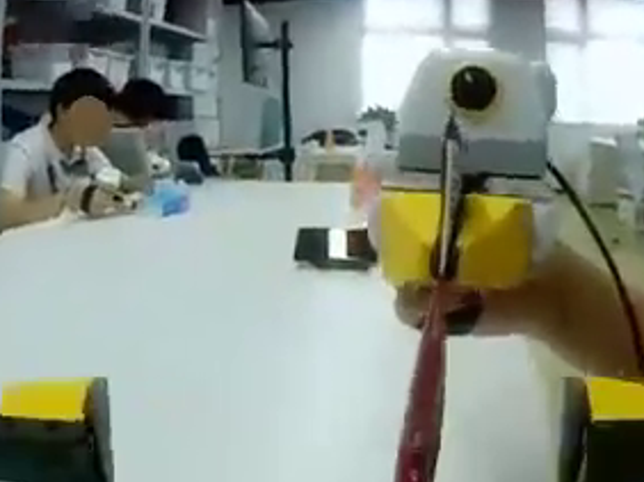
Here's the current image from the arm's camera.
The scene depth at the dark phone near (329, 247) is 905 millimetres.
Looking through the camera, the white table near (231, 318) is about 680 millimetres away.
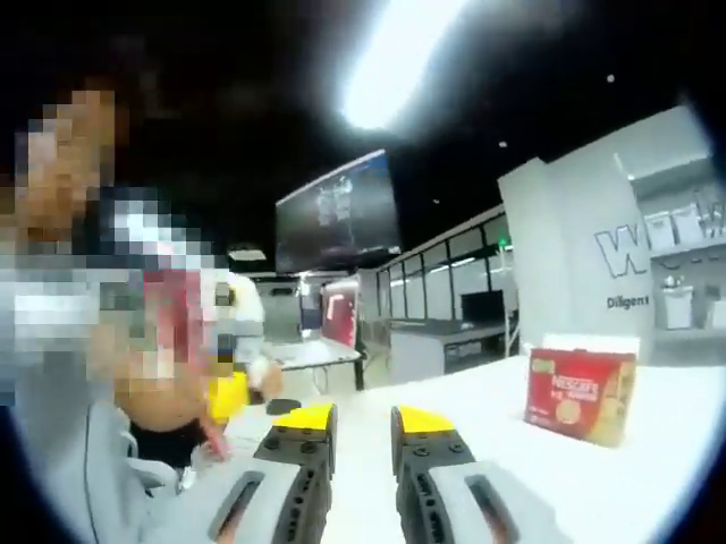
The scene depth at the spot at (562, 238) is 1767 millimetres.
Looking through the camera, the spot at (288, 312) is about 4830 millimetres away.
